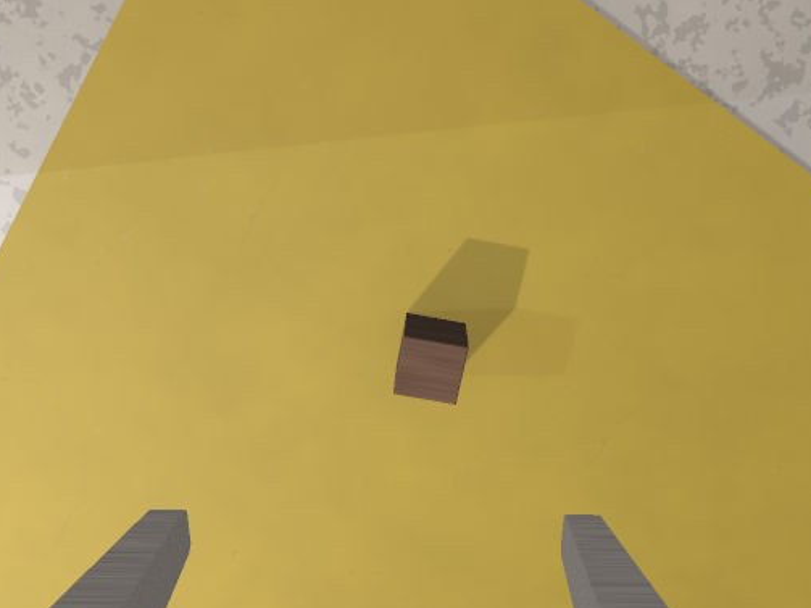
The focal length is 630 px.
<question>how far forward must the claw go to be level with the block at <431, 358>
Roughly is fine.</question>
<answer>12 cm.</answer>
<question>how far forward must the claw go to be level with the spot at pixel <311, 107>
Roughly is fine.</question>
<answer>15 cm.</answer>
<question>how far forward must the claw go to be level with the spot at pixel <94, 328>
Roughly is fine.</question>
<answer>15 cm.</answer>
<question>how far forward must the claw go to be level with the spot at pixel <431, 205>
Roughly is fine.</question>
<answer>15 cm.</answer>
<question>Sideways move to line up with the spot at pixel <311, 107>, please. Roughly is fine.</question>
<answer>Left 4 cm.</answer>
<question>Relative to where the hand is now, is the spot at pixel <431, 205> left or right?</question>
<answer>Right.</answer>
